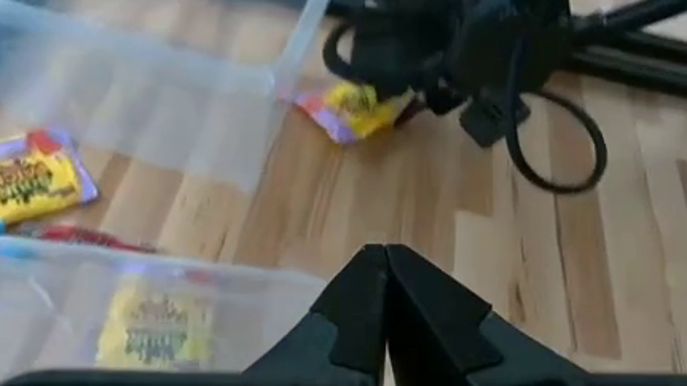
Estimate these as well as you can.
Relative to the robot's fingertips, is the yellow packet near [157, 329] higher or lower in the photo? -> Lower.
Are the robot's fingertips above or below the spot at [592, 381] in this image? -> Above.
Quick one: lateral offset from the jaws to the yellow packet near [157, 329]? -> Left by 13.4 cm.
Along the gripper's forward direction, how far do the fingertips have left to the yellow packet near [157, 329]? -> 19.1 cm.
